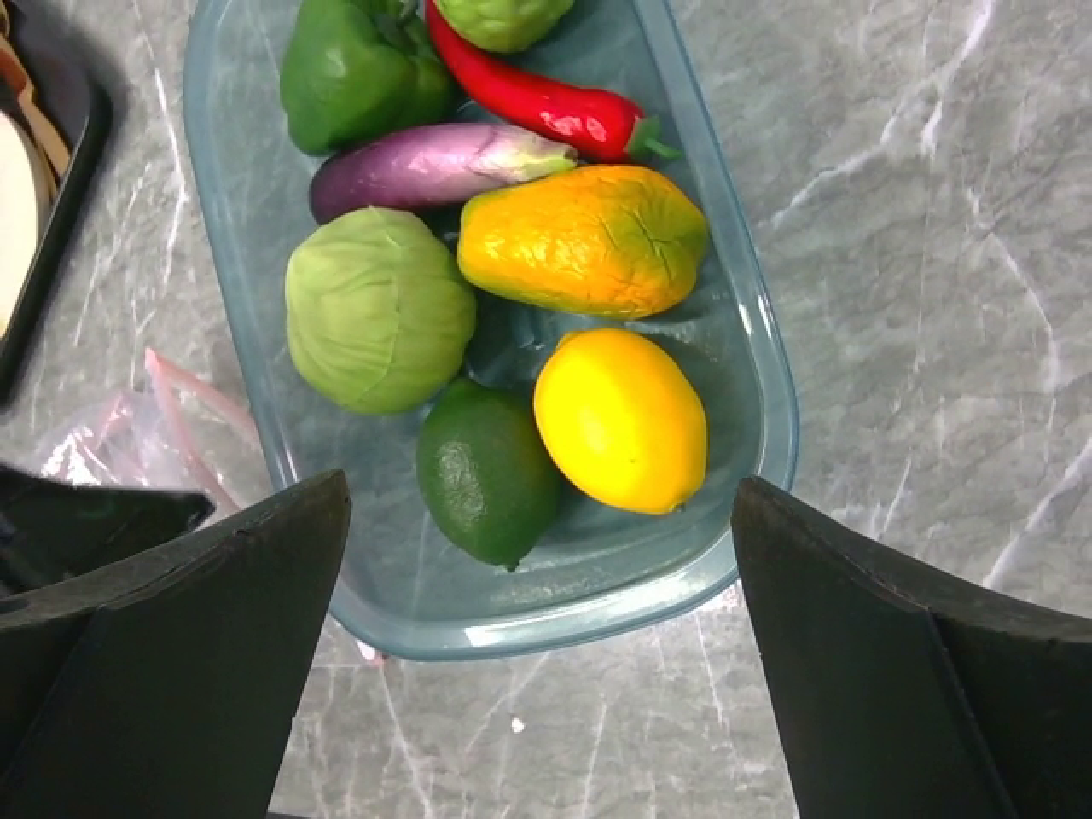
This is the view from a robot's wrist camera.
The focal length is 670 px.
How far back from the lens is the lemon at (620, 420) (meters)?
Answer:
0.27 m from the camera.
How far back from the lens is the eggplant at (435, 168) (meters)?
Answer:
0.31 m from the camera.
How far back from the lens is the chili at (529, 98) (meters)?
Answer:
0.31 m from the camera.
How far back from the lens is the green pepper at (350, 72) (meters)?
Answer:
0.32 m from the camera.
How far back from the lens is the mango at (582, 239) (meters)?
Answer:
0.27 m from the camera.
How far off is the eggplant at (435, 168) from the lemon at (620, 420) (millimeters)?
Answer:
approx 149 mm
